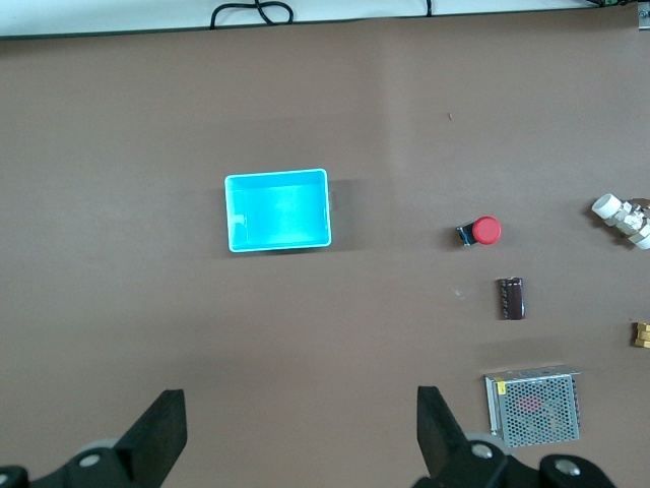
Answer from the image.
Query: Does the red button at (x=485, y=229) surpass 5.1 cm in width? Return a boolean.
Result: False
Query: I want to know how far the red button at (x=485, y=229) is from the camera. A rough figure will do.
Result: It's 21 in away.
